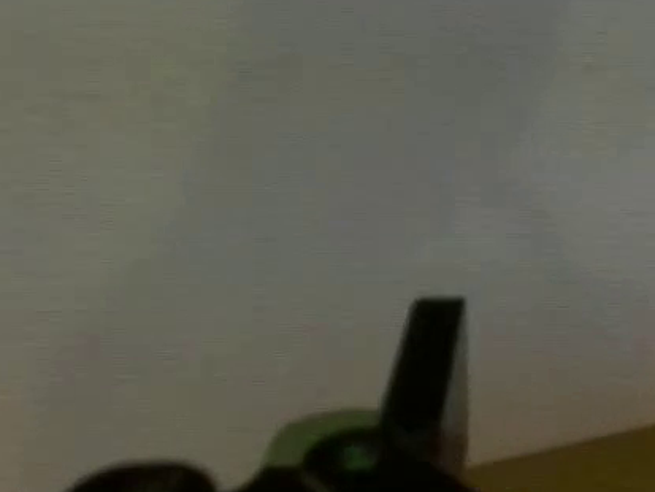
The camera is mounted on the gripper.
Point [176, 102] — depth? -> 49.3 cm
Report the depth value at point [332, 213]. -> 52.3 cm
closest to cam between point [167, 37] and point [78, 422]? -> point [167, 37]
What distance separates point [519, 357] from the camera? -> 57.4 cm
